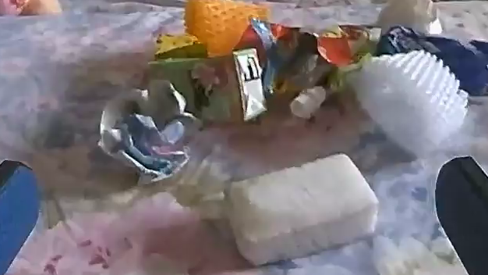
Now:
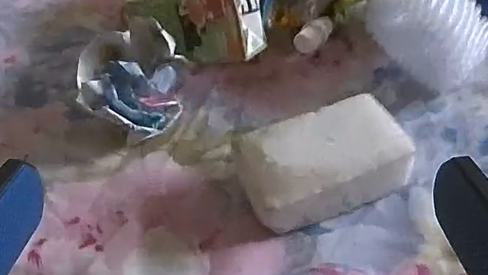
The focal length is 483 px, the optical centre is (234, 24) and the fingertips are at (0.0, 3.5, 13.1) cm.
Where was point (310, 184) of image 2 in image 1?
[282, 225]
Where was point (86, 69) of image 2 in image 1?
[108, 119]
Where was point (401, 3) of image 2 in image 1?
[386, 76]
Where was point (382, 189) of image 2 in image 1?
[349, 235]
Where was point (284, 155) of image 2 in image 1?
[264, 200]
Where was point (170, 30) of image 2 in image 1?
[182, 91]
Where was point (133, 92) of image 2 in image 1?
[147, 141]
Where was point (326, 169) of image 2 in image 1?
[298, 214]
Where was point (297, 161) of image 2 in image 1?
[274, 206]
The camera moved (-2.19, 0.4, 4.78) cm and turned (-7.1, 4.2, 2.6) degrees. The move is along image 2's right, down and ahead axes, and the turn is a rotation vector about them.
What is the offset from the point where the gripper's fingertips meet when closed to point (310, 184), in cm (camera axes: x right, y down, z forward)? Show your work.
Same point in image 1: (282, 225)
Lens distortion: large, but it has little effect on this depth
Corrected for the turn = (282, 225) rotated by (7.1, -4.2, -2.6) degrees = (252, 156)
Shift in x = 252 − 310 = -58 px
Pixels from centre = 252 − 234 = 18 px
Depth = (focal length × move right − pixels from centre × move ahead) ÷ shift = (483 × (-2.19) − 18 × 4.78) ÷ (-58) = (-1057.77 − 86.04) ÷ (-58) = -1143.81 ÷ (-58) = 19.7 cm
Right of the camera ≈ 3.3 cm
Down from the camera ≈ 6.9 cm
Offset = (right, down, depth) − fingertips = (3.3, 6.9, 19.7) − (0.0, 3.5, 13.1) = (3.3, 3.4, 6.6) cm
Between the fingers? no
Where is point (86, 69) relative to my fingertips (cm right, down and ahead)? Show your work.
Same point in image 1: (108, 119)
Lens distortion: small
Corrected for the turn = (108, 119) rotated by (7.1, -4.2, -2.6) degrees = (75, 66)
Shift in x = 75 − 86 = -11 px
Pixels from centre = 75 − 234 = -159 px
Depth = (focal length × move right − pixels from centre × move ahead) ÷ shift = (483 × (-2.19) − (-159) × 4.78) ÷ (-11) = (-1057.77 − (-760.02)) ÷ (-11) = -297.75 ÷ (-11) = 27.1 cm
Right of the camera ≈ -8.6 cm
Down from the camera ≈ 2.7 cm
Offset = (right, down, depth) − fingertips = (-8.6, 2.7, 27.1) − (0.0, 3.5, 13.1) = (-8.6, -0.8, 14.0) cm
Between the fingers? no
